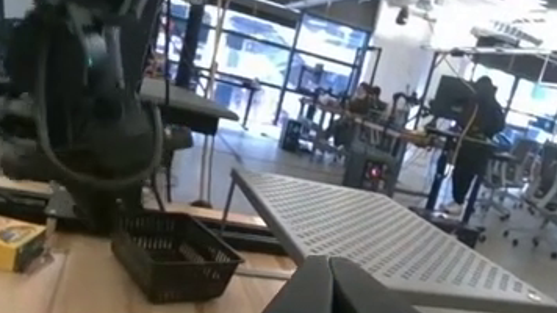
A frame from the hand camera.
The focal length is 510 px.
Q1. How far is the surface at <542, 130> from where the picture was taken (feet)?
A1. 16.7 ft

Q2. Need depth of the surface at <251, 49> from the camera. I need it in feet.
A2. 16.9 ft

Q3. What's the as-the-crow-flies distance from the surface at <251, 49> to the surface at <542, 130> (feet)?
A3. 10.0 ft

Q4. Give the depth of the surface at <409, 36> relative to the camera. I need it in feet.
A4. 17.4 ft

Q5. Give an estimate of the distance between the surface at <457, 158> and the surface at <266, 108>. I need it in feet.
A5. 6.3 ft

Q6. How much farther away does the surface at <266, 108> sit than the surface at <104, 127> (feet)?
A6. 15.6 ft

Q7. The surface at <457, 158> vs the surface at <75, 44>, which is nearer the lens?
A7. The surface at <75, 44>

